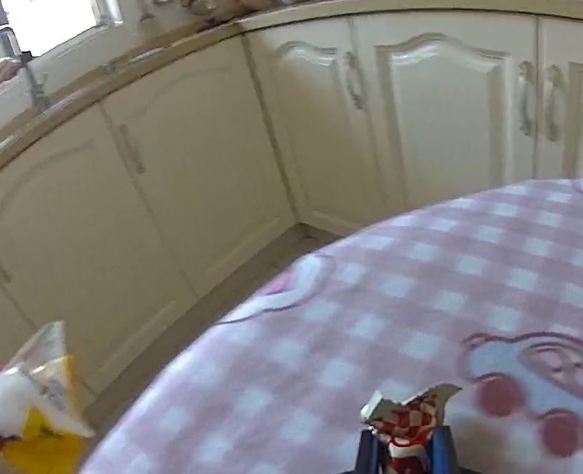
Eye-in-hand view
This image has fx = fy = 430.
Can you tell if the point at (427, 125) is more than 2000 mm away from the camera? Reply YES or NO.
NO
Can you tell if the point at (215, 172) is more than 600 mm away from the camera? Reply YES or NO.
YES
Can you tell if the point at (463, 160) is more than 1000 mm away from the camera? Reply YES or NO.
NO
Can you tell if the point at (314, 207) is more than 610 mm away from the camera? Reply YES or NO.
YES
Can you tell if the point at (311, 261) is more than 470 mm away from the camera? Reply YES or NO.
NO
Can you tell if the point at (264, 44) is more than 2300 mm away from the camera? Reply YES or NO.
NO
